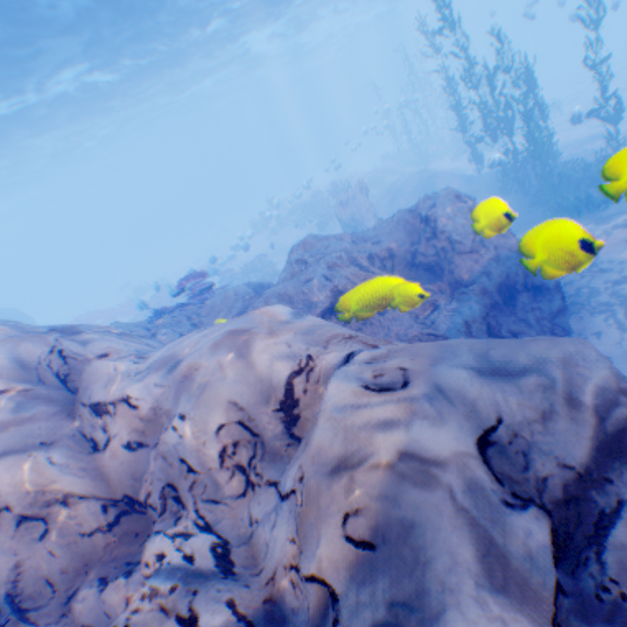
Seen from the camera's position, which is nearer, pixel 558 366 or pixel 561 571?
pixel 561 571

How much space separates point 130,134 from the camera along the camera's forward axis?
184 feet

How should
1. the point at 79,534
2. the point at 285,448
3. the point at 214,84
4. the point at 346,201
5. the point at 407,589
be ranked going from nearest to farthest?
the point at 407,589, the point at 285,448, the point at 79,534, the point at 346,201, the point at 214,84

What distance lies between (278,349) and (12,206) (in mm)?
76410

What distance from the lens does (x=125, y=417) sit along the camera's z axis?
5.17m

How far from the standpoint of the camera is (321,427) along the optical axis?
124 inches

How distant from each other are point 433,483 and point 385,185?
84.9ft

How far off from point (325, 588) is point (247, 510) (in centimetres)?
139

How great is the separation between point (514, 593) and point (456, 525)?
1.37 ft

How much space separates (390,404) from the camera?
3143 mm

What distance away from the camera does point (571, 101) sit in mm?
35335

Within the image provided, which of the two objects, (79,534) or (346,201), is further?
(346,201)

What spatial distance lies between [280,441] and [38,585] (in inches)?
109

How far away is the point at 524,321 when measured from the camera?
9.08 meters

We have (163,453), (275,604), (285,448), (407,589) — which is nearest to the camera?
(407,589)

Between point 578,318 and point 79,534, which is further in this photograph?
point 578,318

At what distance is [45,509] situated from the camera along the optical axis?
4.87 meters

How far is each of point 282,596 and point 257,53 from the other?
156 ft

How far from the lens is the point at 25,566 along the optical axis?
4.99 m

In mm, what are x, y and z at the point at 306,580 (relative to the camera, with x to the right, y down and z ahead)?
(-27, 1477, 2872)

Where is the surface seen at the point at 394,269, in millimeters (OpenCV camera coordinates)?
(1621, -854, 10286)

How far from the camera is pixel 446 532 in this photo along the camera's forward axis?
264cm

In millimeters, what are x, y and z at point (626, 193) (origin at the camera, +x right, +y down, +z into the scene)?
(2513, -957, 4053)
